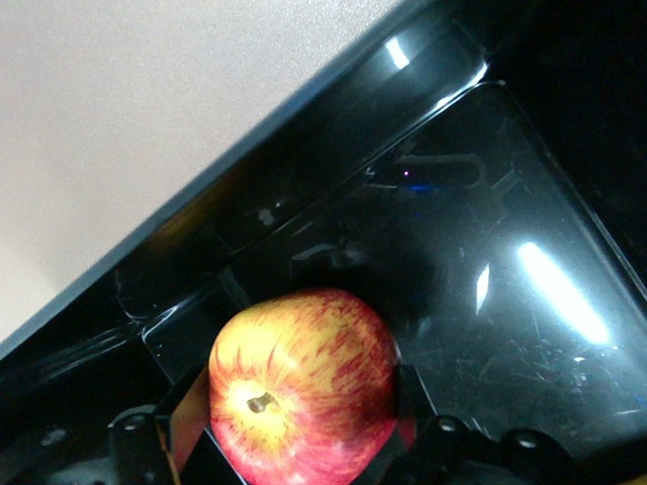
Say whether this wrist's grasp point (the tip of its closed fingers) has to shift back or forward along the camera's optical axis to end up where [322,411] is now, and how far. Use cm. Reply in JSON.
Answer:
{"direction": "back", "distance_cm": 3.9}

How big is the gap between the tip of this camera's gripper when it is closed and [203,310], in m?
0.074

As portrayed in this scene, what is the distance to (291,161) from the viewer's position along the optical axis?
108mm

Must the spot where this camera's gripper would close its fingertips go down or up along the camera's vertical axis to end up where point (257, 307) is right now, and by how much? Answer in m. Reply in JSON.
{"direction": "up", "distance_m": 0.039}

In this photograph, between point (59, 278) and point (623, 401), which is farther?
point (59, 278)

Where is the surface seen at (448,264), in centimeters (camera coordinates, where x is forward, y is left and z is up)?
(17.1, -5.3, -0.8)

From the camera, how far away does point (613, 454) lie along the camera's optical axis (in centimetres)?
16.9

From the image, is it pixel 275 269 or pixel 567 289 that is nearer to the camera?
pixel 567 289

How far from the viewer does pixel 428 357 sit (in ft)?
0.595

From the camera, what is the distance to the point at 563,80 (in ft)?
0.392

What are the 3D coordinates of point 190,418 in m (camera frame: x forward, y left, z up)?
(0.136, 0.047, -0.060)

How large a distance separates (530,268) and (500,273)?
1.2 centimetres

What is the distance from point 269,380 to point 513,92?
141mm

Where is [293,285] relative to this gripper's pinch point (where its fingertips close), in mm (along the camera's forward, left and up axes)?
(26, 6, 43)

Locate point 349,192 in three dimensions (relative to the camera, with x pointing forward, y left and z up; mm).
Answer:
(176, -10, 24)

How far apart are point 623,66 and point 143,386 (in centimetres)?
23.4

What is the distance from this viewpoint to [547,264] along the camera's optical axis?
0.530 ft

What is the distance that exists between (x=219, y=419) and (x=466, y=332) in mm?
109

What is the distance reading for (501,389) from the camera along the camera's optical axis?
17.6 centimetres

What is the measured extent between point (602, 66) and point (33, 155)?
260mm

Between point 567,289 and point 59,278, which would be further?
point 59,278

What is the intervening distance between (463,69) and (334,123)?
0.237ft

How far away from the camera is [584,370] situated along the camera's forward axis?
0.166 m

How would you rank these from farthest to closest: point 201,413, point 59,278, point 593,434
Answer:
point 59,278, point 593,434, point 201,413

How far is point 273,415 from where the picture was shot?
5.18 inches

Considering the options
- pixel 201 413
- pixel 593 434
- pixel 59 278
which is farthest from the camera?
pixel 59 278

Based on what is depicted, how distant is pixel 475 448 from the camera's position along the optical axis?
103mm
